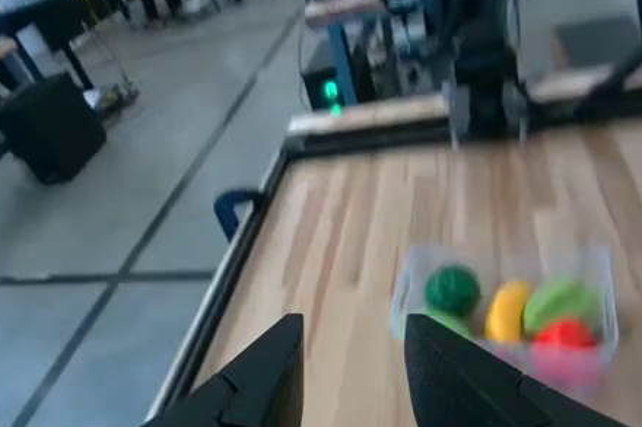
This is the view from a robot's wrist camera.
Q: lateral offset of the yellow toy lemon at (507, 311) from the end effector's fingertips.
Right 18.1 centimeters.
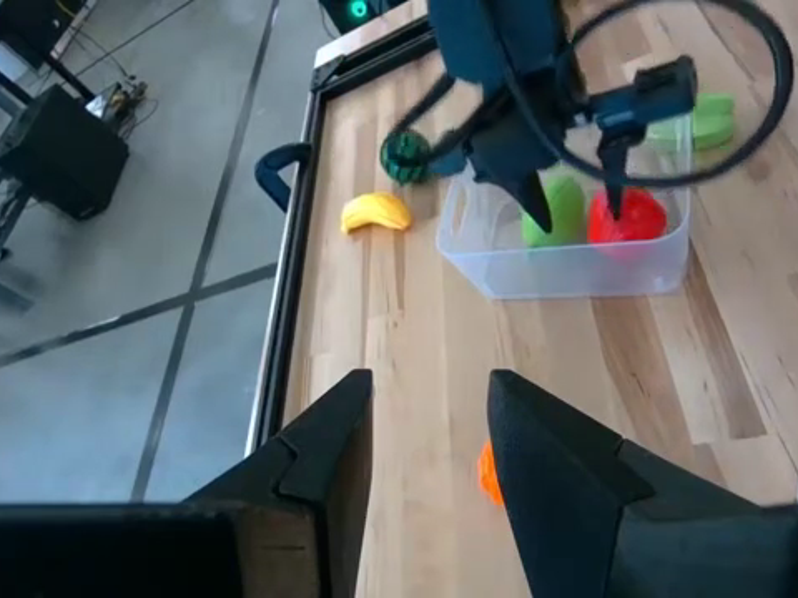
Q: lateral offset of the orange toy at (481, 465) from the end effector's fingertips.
Right 5.9 centimeters.
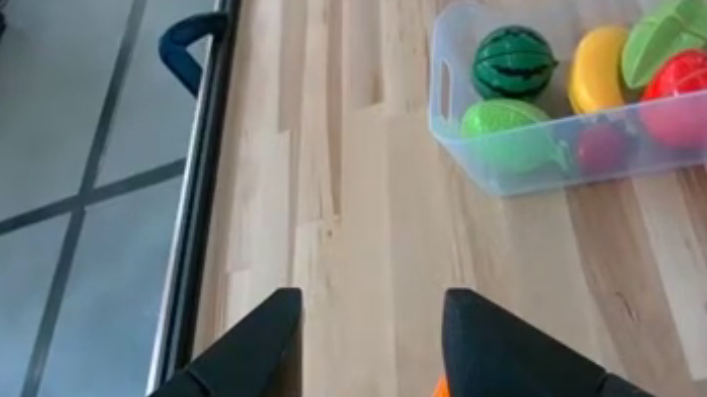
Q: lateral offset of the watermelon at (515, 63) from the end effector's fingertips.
Right 13.0 centimeters.
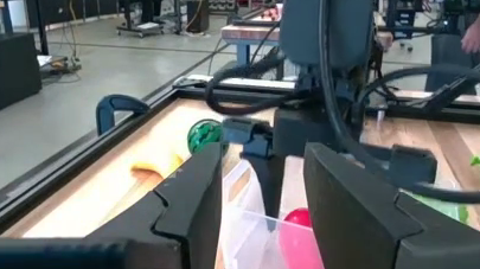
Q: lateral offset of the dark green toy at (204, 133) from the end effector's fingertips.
Left 5.4 centimeters.
